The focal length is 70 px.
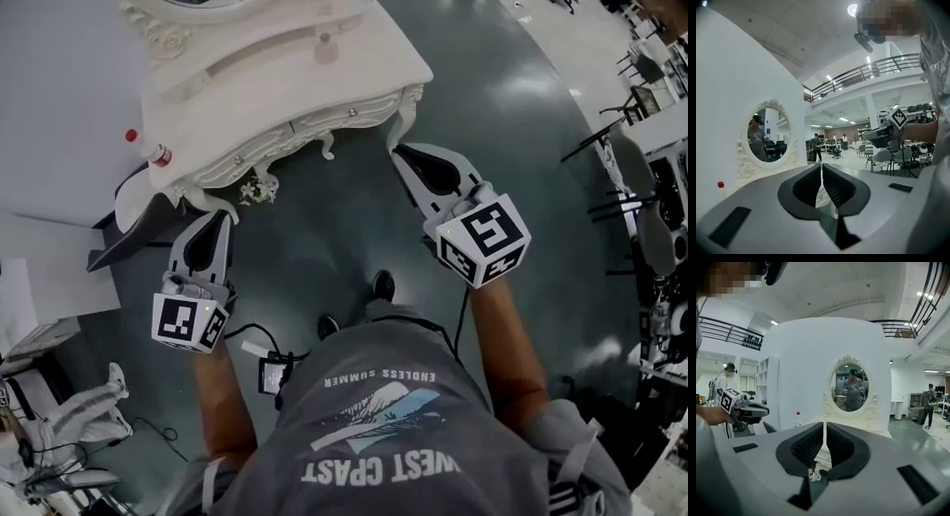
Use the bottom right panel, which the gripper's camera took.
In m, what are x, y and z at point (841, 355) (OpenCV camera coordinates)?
(0.215, -0.400, 0.832)

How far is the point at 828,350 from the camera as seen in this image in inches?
36.10

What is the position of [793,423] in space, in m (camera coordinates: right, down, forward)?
(-0.557, 0.650, 1.298)

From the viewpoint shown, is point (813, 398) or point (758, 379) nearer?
point (813, 398)

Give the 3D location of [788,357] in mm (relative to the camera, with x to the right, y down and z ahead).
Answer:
(-698, -632, 1371)

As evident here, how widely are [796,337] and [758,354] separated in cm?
263.7

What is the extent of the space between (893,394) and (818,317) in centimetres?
351.5

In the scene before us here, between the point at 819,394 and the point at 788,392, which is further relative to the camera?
the point at 788,392

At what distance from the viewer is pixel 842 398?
874mm

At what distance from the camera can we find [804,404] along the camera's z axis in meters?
1.116

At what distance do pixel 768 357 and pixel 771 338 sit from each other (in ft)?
4.527

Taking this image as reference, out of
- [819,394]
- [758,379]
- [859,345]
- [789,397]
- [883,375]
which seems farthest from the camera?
[758,379]

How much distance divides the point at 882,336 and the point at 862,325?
0.291 m

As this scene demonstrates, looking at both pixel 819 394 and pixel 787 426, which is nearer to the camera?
pixel 819 394

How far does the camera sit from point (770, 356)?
4.543 feet

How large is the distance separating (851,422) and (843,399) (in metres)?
0.275

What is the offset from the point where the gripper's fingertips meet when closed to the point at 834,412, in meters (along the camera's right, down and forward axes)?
(0.142, 0.232, 0.759)

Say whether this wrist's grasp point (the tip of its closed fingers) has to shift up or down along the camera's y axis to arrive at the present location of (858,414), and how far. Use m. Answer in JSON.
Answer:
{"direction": "down", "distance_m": 0.226}

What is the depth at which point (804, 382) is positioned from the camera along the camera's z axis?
1121mm

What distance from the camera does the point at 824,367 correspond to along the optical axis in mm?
944

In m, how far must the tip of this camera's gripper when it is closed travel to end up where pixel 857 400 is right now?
0.784

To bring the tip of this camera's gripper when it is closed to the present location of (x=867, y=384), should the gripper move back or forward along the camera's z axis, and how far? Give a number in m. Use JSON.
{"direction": "forward", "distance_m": 0.590}

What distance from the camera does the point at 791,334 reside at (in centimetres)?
138.6

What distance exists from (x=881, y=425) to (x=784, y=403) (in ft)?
5.343

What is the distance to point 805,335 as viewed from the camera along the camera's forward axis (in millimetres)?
1153

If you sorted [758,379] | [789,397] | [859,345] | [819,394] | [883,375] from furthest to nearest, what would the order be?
[758,379] > [789,397] > [819,394] > [859,345] > [883,375]

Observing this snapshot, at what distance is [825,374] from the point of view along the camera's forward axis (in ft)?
3.062
